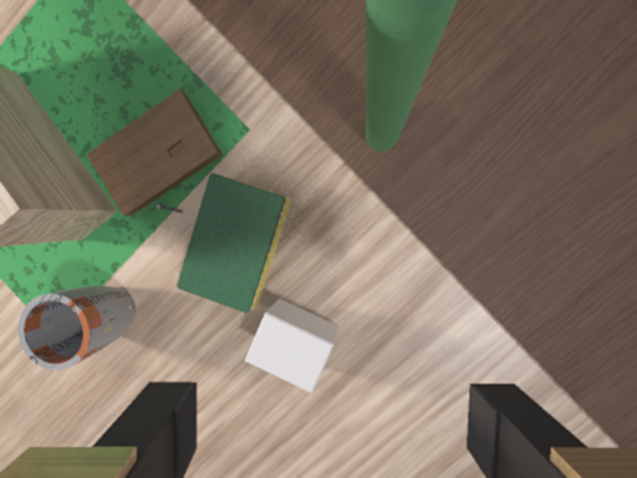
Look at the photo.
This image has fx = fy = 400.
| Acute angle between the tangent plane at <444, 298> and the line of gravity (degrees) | 90 |
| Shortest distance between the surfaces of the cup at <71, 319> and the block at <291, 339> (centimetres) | 11.1 |
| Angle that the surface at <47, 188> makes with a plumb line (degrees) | 0 |
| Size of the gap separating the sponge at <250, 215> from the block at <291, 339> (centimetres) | 1.5 |
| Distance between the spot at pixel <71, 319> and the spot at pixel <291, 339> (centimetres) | 19.6 |
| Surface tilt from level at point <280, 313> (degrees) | 89 |
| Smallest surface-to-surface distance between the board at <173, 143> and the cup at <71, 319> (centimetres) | 6.2 |
